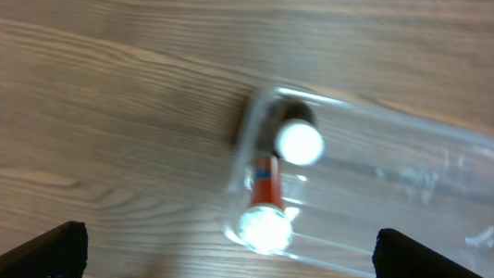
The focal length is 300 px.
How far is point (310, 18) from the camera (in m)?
0.299
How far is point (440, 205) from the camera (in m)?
0.329
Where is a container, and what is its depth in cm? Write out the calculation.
Pixel: (410, 174)
Opposite edges: (366, 277), (406, 114)
Size in the image = √((406 - 366)² + (277 - 114)²) = 168 px
Real size ≈ 19.3 cm
Distance from the camera = focal length · real size / size in the image = 300 · 19.3 / 168 = 34.5 cm
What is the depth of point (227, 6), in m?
0.301
